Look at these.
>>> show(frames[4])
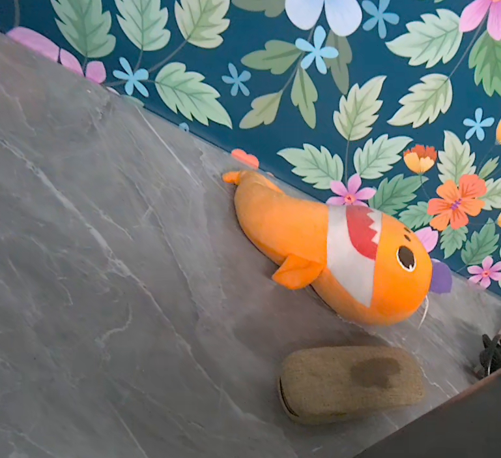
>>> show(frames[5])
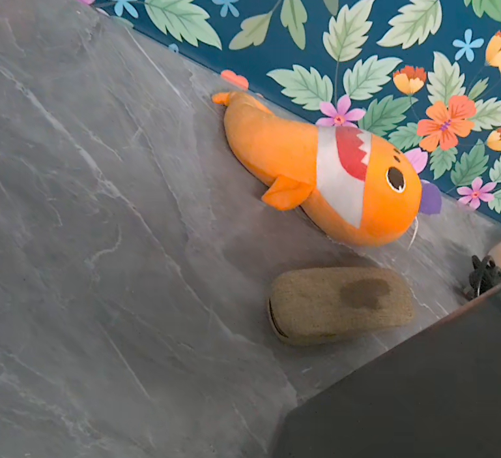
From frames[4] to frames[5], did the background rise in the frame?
Yes.
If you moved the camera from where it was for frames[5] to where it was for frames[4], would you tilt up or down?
Up.
